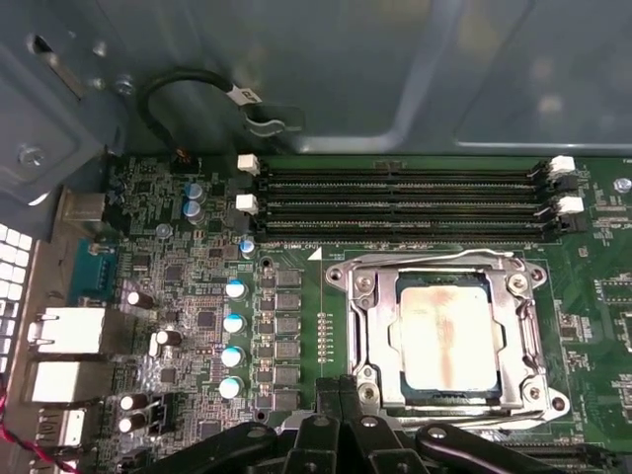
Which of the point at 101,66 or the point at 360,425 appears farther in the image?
the point at 101,66

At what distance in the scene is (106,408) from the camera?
16.2cm

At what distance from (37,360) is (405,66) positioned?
174 millimetres

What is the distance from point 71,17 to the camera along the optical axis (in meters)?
0.12

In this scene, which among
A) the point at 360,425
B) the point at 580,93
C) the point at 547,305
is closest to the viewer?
the point at 360,425

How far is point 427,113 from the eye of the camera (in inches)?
6.73

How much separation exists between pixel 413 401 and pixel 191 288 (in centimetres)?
10.8

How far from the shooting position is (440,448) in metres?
0.10

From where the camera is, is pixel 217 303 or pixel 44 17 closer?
pixel 44 17

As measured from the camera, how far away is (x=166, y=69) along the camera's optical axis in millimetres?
144

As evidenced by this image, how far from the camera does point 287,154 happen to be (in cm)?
20.1

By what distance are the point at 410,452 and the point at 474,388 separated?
0.08 metres

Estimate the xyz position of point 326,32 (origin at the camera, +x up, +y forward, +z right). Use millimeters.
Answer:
(70, 130, 4)

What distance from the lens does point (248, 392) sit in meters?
0.17

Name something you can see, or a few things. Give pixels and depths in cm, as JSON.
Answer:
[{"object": "cpu cover", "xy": [524, 336], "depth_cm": 16.9}, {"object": "green motherboard", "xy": [197, 297], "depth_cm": 17.8}]

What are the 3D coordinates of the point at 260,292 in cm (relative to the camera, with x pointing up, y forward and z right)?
(-2.3, 17.8, -2.4)

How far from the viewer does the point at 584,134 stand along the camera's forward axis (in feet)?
0.61

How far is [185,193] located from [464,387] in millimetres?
154
